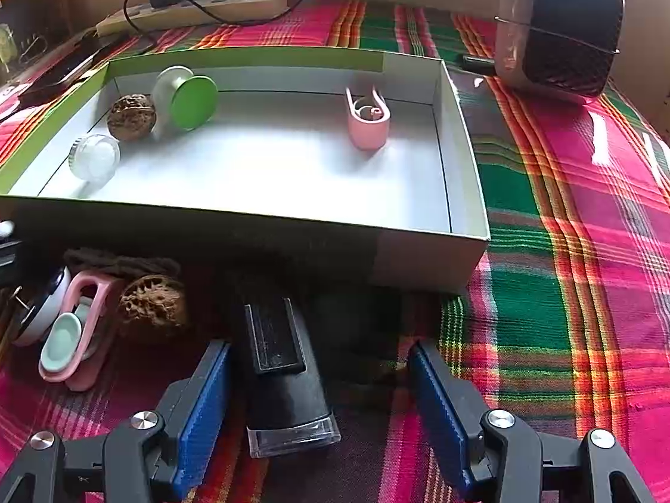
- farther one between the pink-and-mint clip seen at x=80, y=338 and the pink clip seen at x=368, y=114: pink clip
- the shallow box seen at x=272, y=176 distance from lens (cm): 18
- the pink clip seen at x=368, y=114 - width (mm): 22
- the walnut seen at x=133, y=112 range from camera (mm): 186
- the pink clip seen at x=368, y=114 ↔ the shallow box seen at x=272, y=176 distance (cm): 7
